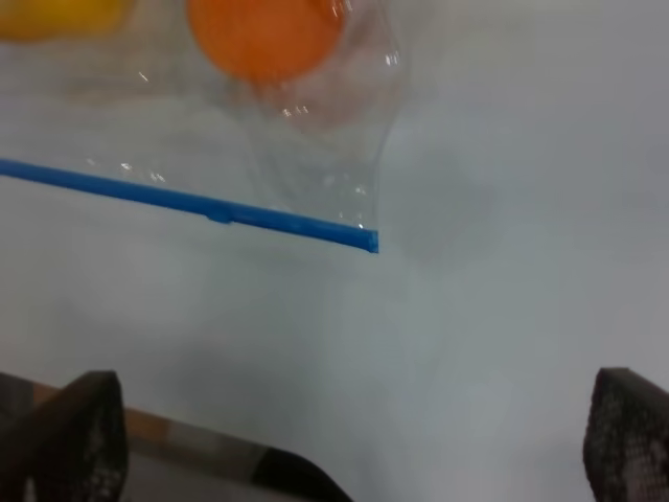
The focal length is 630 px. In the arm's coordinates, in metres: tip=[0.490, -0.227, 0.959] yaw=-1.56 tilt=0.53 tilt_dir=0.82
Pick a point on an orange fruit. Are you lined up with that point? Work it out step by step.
Orange fruit: pixel (267, 36)
Going straight down, the gripper lands at: (497, 296)
Offset right in the picture ≈ -0.113 m
Offset up in the picture ≈ 0.132 m
Picture right, in the arm's axes = (cos(yaw), sin(yaw)) = (cos(-1.56), sin(-1.56)) = (0.011, -1.000)
Picture up, in the arm's axes = (-sin(yaw), cos(yaw)) = (1.000, 0.011)
Move = offset right × picture right + offset up × picture up = -0.113 × (0.011, -1.000) + 0.132 × (1.000, 0.011) = (0.131, 0.114) m
Goal = tip + move = (0.490, -0.227) + (0.131, 0.114) = (0.621, -0.113) m
Distance to move = √(0.131² + 0.114²) = 0.174 m
Lined up (within 0.02 m)? 0.174 ≥ 0.02, so no
